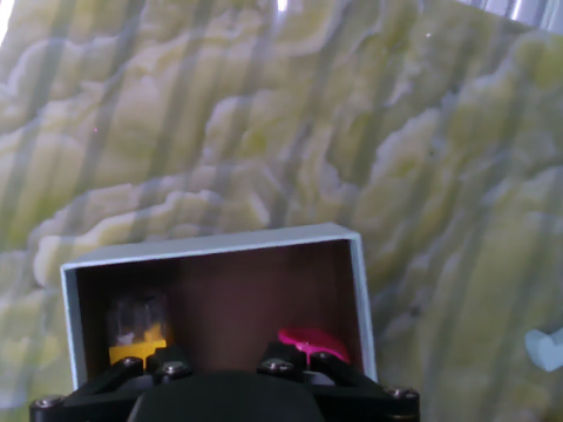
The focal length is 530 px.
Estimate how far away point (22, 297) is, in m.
0.325
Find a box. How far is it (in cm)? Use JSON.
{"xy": [252, 283], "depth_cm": 32.3}
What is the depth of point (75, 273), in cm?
26.5
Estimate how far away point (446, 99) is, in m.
0.322
